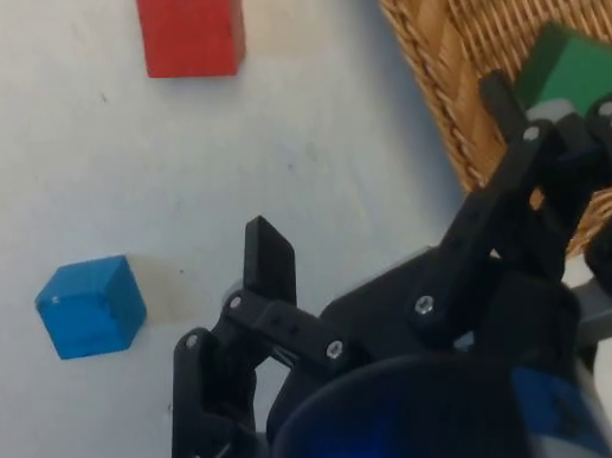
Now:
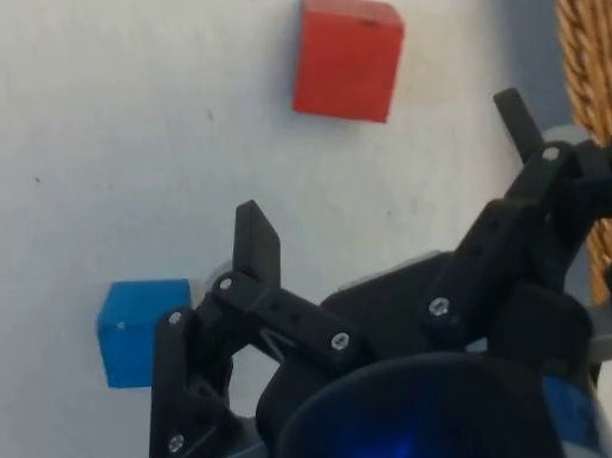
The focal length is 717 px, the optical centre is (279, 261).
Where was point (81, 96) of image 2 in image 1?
out of view
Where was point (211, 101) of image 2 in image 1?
[101, 85]
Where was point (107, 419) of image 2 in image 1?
[87, 397]
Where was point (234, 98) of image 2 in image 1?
[121, 79]
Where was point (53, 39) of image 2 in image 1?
out of view
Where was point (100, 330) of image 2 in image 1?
[39, 307]
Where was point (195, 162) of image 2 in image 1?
[102, 144]
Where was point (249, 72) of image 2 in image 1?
[127, 53]
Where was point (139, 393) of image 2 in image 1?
[108, 369]
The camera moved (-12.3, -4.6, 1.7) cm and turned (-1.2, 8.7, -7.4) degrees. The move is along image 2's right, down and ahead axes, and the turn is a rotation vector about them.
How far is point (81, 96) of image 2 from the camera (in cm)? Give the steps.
Same point in image 1: out of view, so can't triangulate
Depth by eye: about 41.2 cm
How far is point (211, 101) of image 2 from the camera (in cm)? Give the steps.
Same point in image 1: (101, 85)
Lens distortion: small
Corrected for the turn = (101, 85) rotated by (1.2, -8.7, 7.4) degrees = (6, 30)
Shift in x = 6 - 211 = -205 px
Pixels from centre = 6 - 279 = -273 px
Depth = (focal length * move right - pixels from centre * move ahead) / shift = (717 * (-12.3) - (-273) * 1.7) / (-205) = (-8819.1 - (-464.1)) / (-205) = -8355 / (-205) = 40.8 cm
